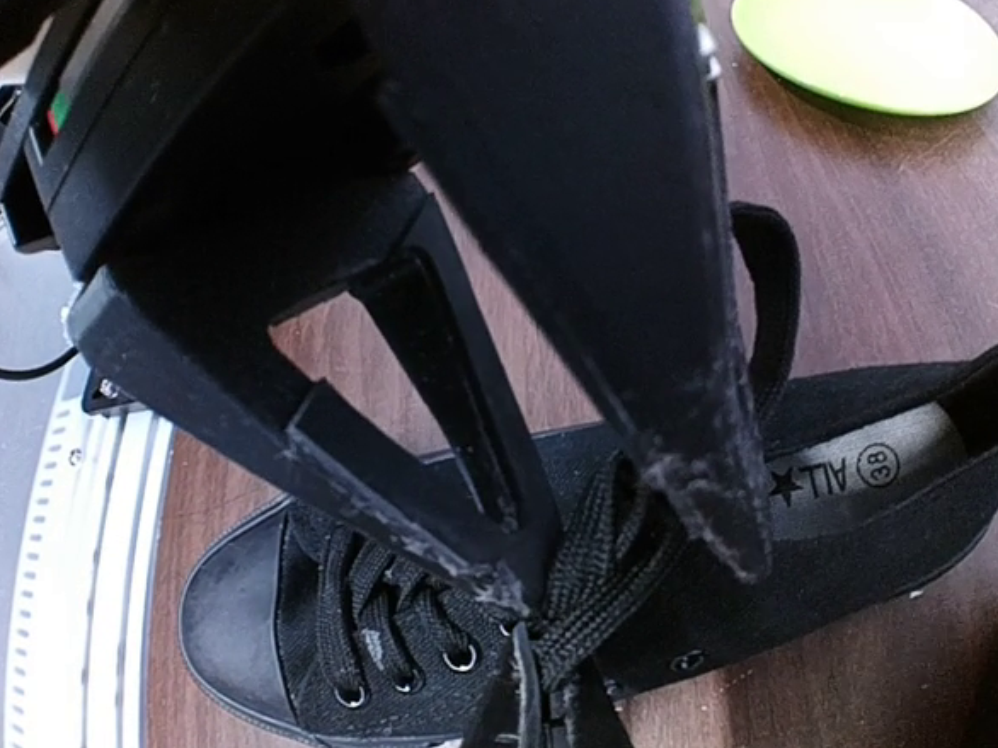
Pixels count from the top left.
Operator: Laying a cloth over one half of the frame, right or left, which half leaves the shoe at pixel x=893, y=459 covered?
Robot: right
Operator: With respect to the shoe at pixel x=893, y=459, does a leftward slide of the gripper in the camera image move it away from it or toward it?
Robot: away from it
